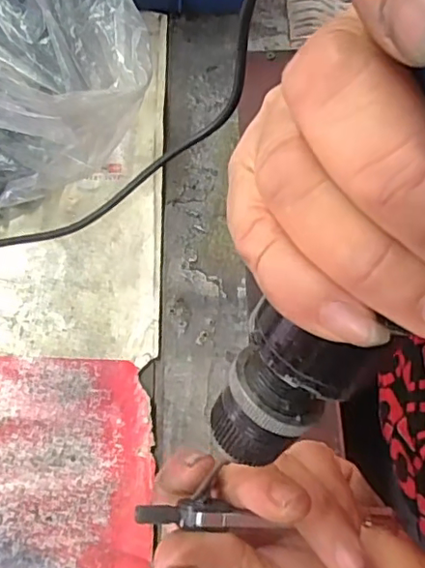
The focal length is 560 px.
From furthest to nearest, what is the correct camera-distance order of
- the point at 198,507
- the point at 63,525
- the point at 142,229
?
the point at 142,229 → the point at 63,525 → the point at 198,507

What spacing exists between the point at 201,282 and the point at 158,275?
28 millimetres

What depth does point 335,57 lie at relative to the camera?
0.10 metres

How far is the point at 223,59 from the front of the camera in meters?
0.41

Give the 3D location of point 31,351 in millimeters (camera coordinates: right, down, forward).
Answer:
(-113, 41, 345)

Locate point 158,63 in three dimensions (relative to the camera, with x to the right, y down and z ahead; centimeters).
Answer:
(-4.0, -16.7, 40.6)

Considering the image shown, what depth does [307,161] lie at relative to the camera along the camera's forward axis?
11.5cm

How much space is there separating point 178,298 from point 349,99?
0.873 feet

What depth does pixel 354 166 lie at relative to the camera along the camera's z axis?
106mm

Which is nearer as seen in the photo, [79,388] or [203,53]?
[79,388]

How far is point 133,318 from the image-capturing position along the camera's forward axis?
354mm

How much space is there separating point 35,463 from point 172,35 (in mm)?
315

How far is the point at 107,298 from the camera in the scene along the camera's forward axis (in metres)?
0.36

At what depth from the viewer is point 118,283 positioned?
36.1 cm

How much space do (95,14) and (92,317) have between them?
0.20 m

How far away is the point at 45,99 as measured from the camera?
0.29 metres

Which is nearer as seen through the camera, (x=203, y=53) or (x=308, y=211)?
(x=308, y=211)

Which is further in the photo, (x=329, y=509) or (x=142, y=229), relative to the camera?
(x=142, y=229)

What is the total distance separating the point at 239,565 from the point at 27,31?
0.32 m

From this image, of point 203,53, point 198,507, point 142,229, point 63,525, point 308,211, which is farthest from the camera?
point 203,53

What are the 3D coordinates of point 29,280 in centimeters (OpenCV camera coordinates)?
(-12.0, -0.3, 35.7)

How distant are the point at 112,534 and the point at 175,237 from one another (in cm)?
17.8

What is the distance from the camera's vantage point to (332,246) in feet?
0.38
